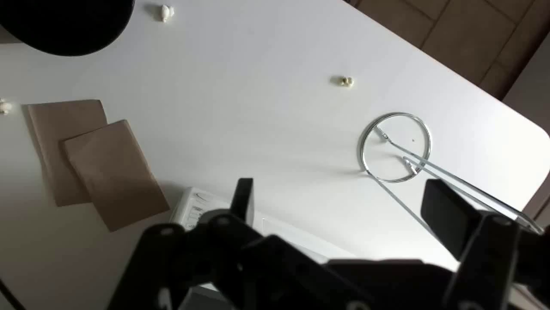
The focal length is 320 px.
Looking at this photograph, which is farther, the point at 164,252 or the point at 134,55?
the point at 134,55

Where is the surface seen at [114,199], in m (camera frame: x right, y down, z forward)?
(-0.267, 0.072, 0.517)

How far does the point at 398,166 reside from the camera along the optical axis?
56.1cm

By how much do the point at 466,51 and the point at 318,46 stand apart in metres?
1.194

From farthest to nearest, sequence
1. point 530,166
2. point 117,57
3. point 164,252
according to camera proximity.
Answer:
1. point 530,166
2. point 117,57
3. point 164,252

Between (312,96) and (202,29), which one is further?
(312,96)

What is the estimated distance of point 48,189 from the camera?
50.5cm

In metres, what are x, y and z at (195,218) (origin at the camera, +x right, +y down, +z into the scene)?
(-0.109, 0.083, 0.418)

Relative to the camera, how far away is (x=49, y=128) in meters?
0.476

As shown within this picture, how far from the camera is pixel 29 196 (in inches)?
19.88

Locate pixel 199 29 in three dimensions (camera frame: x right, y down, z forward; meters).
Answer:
(-0.115, -0.186, 0.463)

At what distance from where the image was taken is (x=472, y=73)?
139.3cm

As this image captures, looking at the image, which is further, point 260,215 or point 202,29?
point 260,215

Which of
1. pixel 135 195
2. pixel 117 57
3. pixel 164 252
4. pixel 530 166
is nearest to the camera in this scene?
pixel 164 252

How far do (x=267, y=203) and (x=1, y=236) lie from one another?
1.441 ft

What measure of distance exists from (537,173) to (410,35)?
2.991ft

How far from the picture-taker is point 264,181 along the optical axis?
1.777 feet

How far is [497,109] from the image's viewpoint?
548mm

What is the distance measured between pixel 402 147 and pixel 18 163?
622 millimetres

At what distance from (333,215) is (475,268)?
1.637 ft

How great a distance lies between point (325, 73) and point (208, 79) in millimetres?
184

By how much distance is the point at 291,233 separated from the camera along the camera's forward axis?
53.5 cm

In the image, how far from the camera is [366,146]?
0.543m
